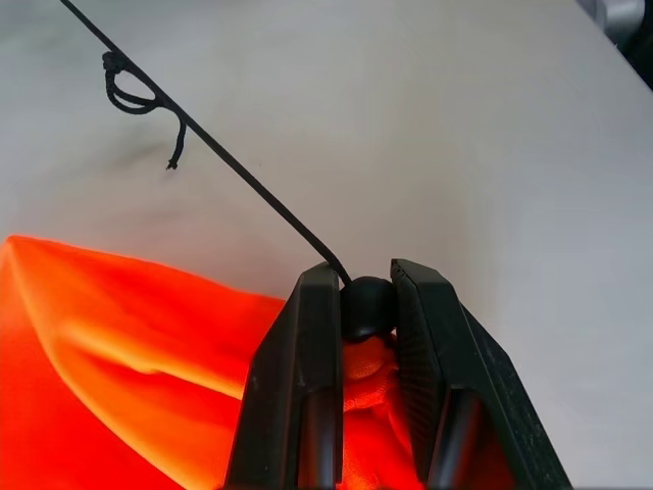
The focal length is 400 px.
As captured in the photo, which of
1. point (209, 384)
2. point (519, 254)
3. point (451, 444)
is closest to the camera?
point (451, 444)

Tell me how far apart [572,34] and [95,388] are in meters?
0.215

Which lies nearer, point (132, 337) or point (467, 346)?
point (467, 346)

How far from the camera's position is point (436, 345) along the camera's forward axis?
0.066 m

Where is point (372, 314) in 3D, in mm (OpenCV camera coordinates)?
(10, 14, 87)

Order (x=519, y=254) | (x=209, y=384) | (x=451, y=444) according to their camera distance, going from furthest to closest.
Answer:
(x=519, y=254)
(x=209, y=384)
(x=451, y=444)

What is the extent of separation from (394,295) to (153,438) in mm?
67

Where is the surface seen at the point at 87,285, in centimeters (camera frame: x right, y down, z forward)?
(-6.8, 1.0, 11.4)

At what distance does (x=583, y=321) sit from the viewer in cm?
12.5

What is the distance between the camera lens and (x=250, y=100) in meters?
0.167

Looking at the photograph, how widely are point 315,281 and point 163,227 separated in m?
0.090

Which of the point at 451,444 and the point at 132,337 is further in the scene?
the point at 132,337

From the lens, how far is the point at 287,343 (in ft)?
0.226

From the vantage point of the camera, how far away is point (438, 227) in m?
0.141

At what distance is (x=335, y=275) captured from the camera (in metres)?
0.085

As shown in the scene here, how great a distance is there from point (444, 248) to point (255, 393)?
0.094 meters

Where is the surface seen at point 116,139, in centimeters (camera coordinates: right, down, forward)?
(-8.8, -4.6, 16.9)

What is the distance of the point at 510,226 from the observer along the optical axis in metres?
0.139

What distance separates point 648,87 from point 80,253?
21.5cm

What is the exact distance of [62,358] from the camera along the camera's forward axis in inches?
4.14

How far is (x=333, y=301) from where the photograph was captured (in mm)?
75

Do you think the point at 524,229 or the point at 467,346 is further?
the point at 524,229

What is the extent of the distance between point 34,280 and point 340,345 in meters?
0.096
